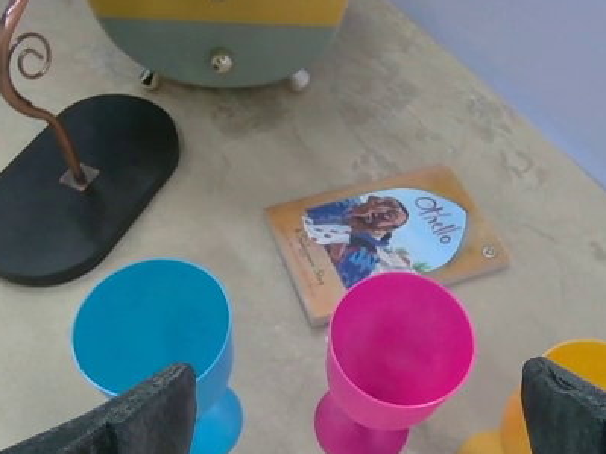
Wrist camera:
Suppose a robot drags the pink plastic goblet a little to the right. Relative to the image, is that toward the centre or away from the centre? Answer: away from the centre
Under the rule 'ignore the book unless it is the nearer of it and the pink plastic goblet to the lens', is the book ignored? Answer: yes
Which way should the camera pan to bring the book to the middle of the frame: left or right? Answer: right
